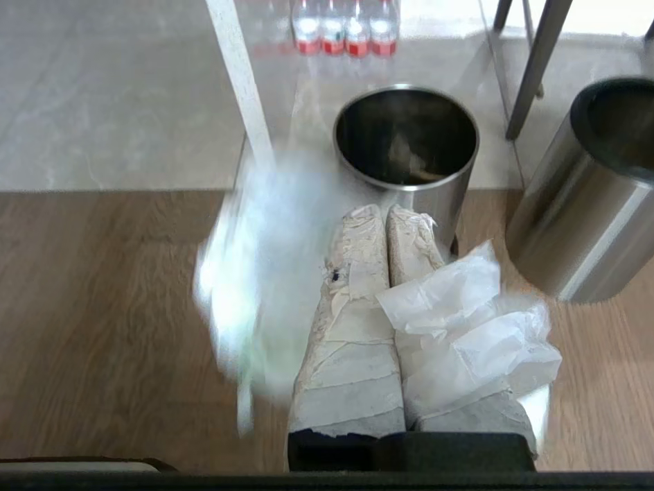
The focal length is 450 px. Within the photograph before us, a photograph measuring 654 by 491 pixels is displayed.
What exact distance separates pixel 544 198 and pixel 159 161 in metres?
0.814

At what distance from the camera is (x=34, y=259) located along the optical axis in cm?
91.6

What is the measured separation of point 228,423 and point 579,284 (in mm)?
623

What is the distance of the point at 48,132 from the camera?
1121 millimetres

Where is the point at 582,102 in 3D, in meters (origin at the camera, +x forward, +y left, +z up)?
(0.609, -0.359, 0.200)

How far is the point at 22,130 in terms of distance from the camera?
1135 mm

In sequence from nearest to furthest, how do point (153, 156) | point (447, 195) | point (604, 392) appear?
point (447, 195), point (604, 392), point (153, 156)

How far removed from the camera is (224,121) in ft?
3.594

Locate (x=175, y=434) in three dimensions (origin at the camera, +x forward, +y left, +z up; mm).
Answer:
(712, 240, -300)

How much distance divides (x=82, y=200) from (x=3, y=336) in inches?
12.44

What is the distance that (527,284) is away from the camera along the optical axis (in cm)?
79.6

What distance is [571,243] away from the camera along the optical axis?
68.0 centimetres

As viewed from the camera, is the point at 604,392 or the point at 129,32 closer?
the point at 604,392

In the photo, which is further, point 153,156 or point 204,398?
point 153,156

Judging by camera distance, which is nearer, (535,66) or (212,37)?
(535,66)

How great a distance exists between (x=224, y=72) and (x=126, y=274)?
2.040ft

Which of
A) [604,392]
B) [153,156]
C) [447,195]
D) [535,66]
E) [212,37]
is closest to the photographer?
[447,195]

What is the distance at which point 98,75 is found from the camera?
123.6cm

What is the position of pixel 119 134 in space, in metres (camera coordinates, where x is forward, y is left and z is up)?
(1.098, 0.504, 0.268)

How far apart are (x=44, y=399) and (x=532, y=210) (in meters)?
0.882

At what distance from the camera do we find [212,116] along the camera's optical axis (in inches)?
43.64

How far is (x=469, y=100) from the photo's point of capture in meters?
1.072

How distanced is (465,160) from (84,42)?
123.8 centimetres
